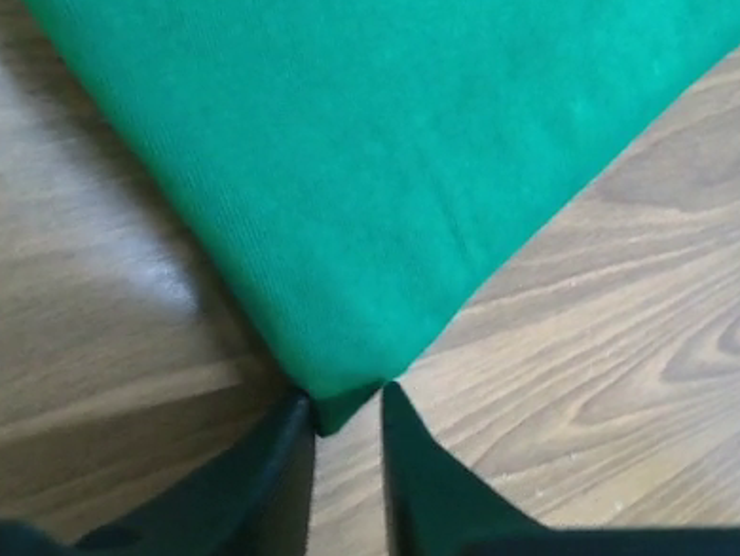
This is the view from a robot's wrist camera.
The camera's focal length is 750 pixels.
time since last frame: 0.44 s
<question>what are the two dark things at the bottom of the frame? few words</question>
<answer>the gripper's fingers</answer>
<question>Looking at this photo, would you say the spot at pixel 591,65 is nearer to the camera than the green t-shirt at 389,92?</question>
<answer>no</answer>
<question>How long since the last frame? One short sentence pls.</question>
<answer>It has been 0.44 s since the last frame.</answer>
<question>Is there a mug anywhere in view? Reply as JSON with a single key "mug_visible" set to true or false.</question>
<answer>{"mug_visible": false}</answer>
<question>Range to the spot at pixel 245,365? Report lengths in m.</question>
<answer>The camera is separated from the spot at pixel 245,365 by 0.142 m.</answer>
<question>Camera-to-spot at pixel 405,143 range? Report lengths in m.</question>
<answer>Measured from the camera, the spot at pixel 405,143 is 0.136 m away.</answer>
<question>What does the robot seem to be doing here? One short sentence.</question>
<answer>The gripper seems to be handling a piece of fabric by its corner, maybe to fold or move it.</answer>
